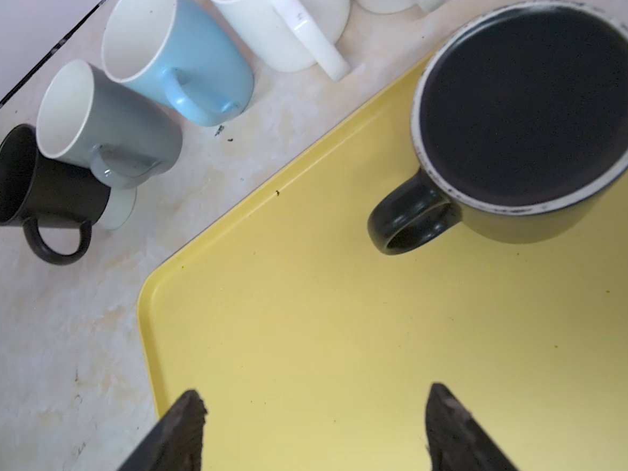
**Name the horizontal direction in the image that the dark mug should be moved to align with the gripper.
(A) right
(B) left**
(B)

**Gripper fingertips to the yellow tray at (369, 339), straight line: more than 3 inches?
(A) Yes
(B) No**
(A)

**vertically in the picture, does the dark mug go down or up to reach the yellow tray at (369, 339)?
(A) up
(B) down**
(B)

**The dark mug is where the yellow tray at (369, 339) needs to go. Does it have to move closer to the camera or farther from the camera?
(A) closer
(B) farther**
(A)

